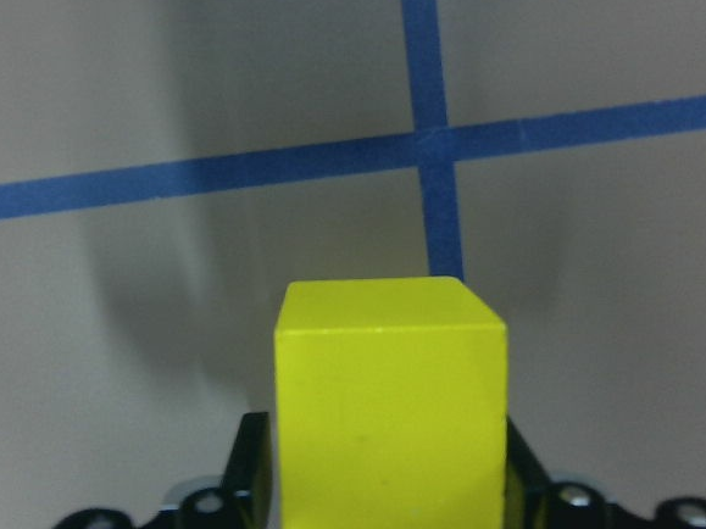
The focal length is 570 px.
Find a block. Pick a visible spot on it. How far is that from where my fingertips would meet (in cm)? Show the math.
Where the fingertips would meet: pixel (371, 441), depth ~ 16.0 cm
Block: pixel (390, 365), depth ~ 12.2 cm
Forward = object depth - fingertip depth = 12.2 - 16.0 = -3.8 cm
Right of the fingertips ~ 0.1 cm
Down from the fingertips ~ -3.0 cm
Straight-line distance = sqrt(forward**2 + right**2 + down**2) = sqrt((-3.8)**2 + 0.1**2 + (-3.0)**2) = 4.8 cm
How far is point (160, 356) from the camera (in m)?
0.17
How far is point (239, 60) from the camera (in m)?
0.16
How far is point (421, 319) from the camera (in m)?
0.13
